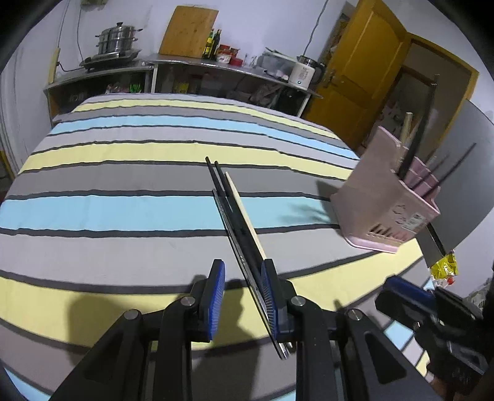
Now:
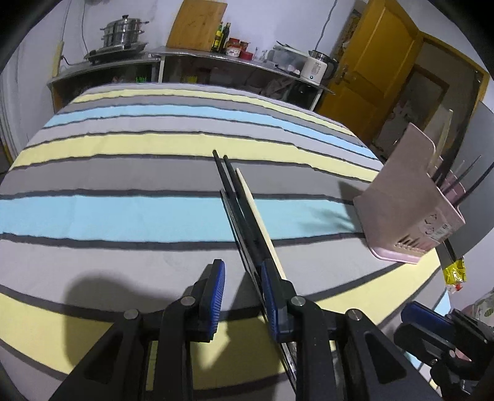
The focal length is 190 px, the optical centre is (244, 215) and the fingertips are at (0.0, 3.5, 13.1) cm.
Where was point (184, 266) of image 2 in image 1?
[185, 249]
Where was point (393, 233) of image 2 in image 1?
[365, 223]
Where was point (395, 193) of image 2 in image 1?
[365, 188]
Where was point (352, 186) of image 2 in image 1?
[329, 185]
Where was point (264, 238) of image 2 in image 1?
[249, 229]
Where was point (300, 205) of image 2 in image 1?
[280, 201]
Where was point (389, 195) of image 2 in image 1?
[361, 190]
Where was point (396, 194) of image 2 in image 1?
[366, 189]
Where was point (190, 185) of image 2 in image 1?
[187, 186]
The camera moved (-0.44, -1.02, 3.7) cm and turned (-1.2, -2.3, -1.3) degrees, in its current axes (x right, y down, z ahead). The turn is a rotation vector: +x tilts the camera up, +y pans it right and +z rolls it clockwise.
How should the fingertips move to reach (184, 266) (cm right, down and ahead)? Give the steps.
Same point in image 1: (185, 249)
Lens distortion: small
With the camera's turn undone = (185, 249) rotated by (1.2, 2.3, 1.3) degrees = (193, 243)
Disparity in y = 243 - 266 = -23 px
Pixels from centre = 243 - 215 = 28 px
Depth = (focal length * move down - pixels from centre * move ahead) / disparity = (190 * (-1.02) - 28 * 3.7) / (-23) = (-193.8 - 103.6) / (-23) = -297.4 / (-23) = 12.9 cm
Right of the camera ~ -4.4 cm
Down from the camera ~ 3.7 cm
Offset = (right, down, depth) - fingertips = (-4.4, 3.7, 12.9) - (0.0, 3.5, 13.1) = (-4.4, 0.2, -0.2) cm
Between the fingers? maybe
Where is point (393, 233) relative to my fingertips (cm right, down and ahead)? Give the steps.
Same point in image 1: (365, 223)
Lens distortion: too large to triangulate
Estimated depth ~ 16.0 cm
Right of the camera ~ 16.2 cm
Down from the camera ~ 1.9 cm
Offset = (right, down, depth) - fingertips = (16.2, 1.9, 16.0) - (0.0, 3.5, 13.1) = (16.2, -1.6, 2.9) cm
Between the fingers? no
